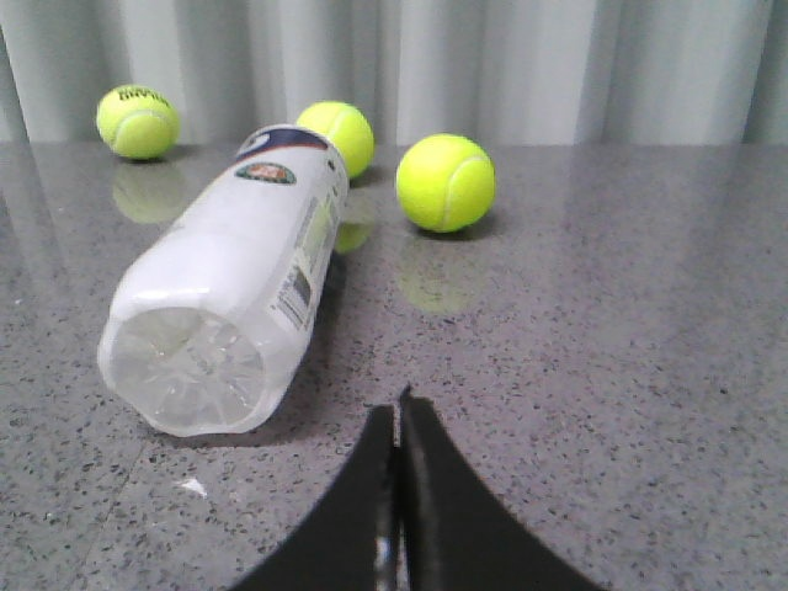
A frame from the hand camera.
- Planning a pinch grasp: is the can seen at (240, 289) narrower than the 30 millimeters finger gap?
A. No
B. Yes
- A
